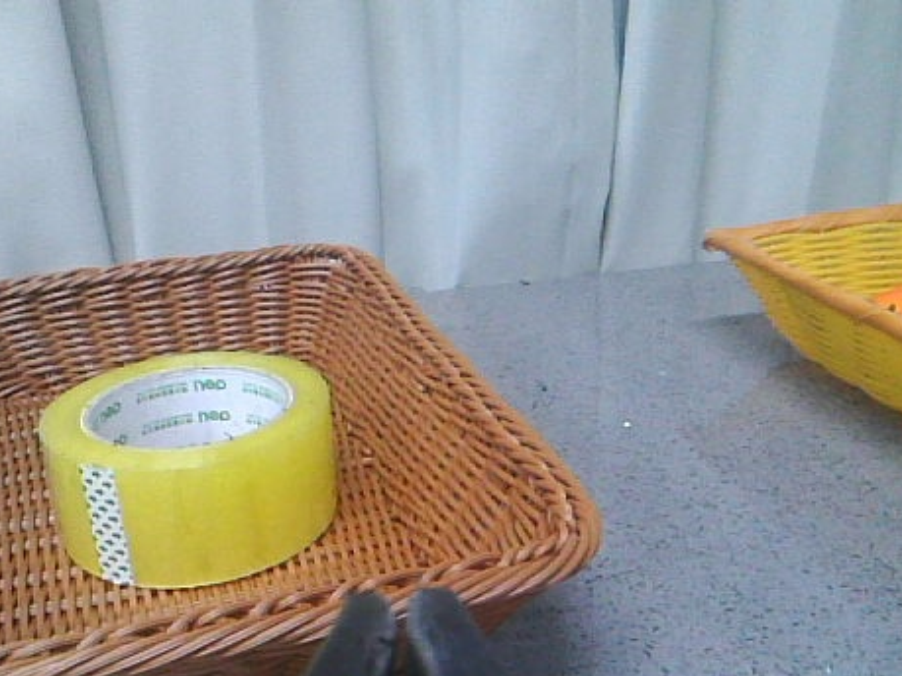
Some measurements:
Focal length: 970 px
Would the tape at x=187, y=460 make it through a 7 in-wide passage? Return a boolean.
True
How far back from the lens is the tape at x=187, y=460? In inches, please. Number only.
13.1
